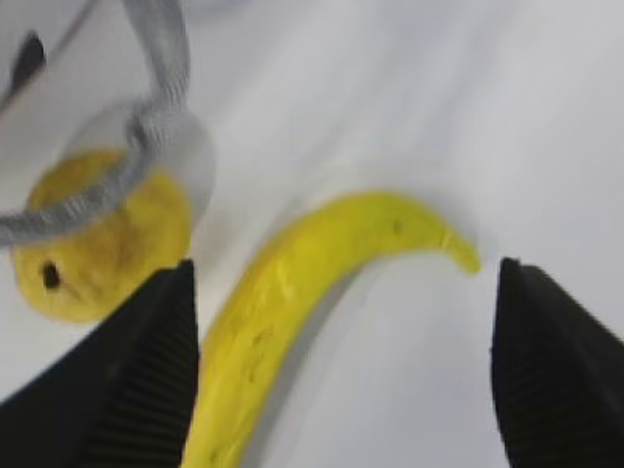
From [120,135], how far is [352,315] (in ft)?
0.500

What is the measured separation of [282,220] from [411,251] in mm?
75

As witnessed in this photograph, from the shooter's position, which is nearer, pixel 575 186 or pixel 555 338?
pixel 555 338

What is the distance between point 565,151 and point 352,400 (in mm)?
200

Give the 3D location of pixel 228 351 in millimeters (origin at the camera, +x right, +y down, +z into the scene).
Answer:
(-38, 53, 359)

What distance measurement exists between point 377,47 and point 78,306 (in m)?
0.217

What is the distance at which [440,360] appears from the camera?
1.382 feet

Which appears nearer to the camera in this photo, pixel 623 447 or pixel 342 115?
pixel 623 447

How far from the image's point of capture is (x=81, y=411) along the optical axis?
82 millimetres

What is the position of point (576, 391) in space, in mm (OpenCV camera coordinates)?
(30, 18, 87)

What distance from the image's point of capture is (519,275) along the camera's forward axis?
0.112 m

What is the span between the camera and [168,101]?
15.63 inches

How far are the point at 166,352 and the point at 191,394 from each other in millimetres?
17

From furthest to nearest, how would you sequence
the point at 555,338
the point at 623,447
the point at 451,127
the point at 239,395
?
the point at 451,127 > the point at 239,395 > the point at 555,338 > the point at 623,447

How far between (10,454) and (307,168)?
0.346 metres

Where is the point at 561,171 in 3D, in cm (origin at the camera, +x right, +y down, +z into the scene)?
(15.3, -3.8, 45.8)

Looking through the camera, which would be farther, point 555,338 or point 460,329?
point 460,329

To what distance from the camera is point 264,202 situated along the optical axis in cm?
40.6

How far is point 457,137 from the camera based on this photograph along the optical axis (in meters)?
0.442

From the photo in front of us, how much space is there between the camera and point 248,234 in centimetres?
40.1

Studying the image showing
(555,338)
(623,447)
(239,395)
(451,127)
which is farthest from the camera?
(451,127)

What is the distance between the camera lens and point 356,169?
422mm

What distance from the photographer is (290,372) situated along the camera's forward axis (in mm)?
398
